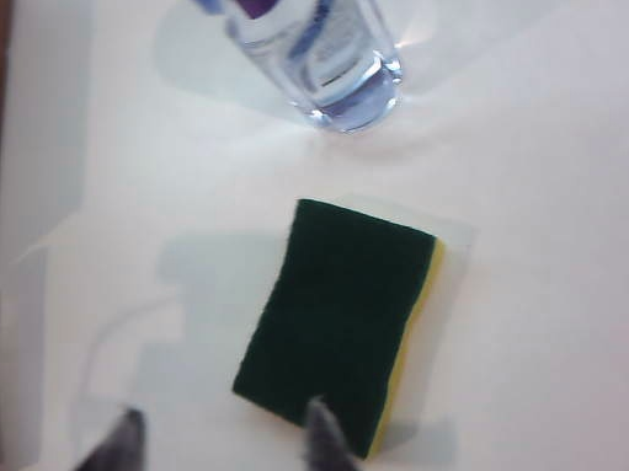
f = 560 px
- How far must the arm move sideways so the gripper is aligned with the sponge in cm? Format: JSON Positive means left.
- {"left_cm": -3.4}
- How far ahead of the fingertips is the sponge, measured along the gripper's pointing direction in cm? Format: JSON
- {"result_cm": 13.0}
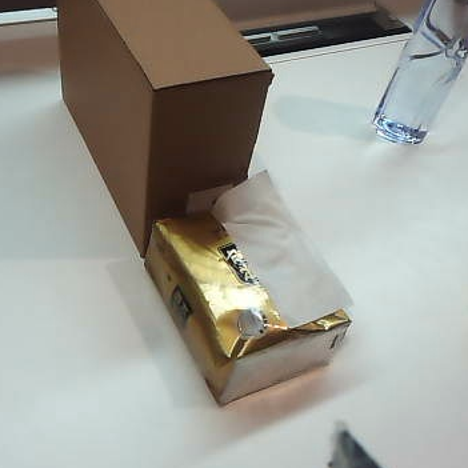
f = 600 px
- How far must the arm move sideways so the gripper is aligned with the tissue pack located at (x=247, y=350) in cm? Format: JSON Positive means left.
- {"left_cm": -4.1}
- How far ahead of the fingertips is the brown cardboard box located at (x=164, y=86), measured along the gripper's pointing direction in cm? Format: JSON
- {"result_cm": 31.8}
